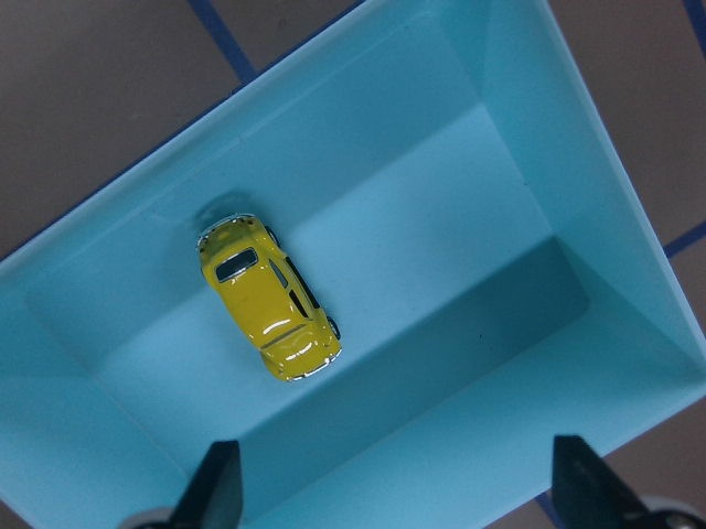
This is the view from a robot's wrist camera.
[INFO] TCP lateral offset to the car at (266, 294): 60mm to the left
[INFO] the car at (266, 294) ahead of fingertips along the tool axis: 117mm
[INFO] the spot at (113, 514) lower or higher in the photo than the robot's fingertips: lower
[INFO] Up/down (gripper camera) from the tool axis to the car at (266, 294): up
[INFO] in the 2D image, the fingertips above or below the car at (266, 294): below
